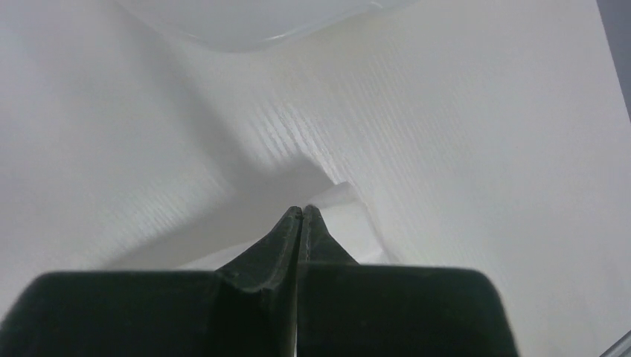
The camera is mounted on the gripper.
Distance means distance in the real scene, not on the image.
Q1. how far between the spot at pixel (271, 31) and the spot at pixel (581, 122)
Tell me briefly.
A1. 25.0 cm or so.

Q2. Please tell me whether the spot at pixel (154, 196) or the spot at pixel (436, 82) is farther from the camera. Tell me briefly.
A2. The farther one is the spot at pixel (436, 82).

Q3. Give the depth of the spot at pixel (581, 122) relative to the camera. Tell me briefly.
A3. About 25.1 cm from the camera.

Q4. Find the distance between the spot at pixel (424, 108) and the camera. Tell me briefly.
A4. I'd estimate 21.5 cm.

Q5. Find the depth of the spot at pixel (271, 31). Tell me briefly.
A5. Roughly 18.2 cm.

Q6. Please verify whether the lens is less than 27 cm from the spot at pixel (292, 149). Write 1 for yes and 0 for no.
A6. 1

Q7. Estimate the true distance between the spot at pixel (424, 108) and the spot at pixel (154, 196). Tell me briefly.
A7. About 17.9 cm, straight-line.

Q8. How far does the camera sit from the spot at pixel (301, 196)? Tell me briefly.
A8. About 20.5 cm.

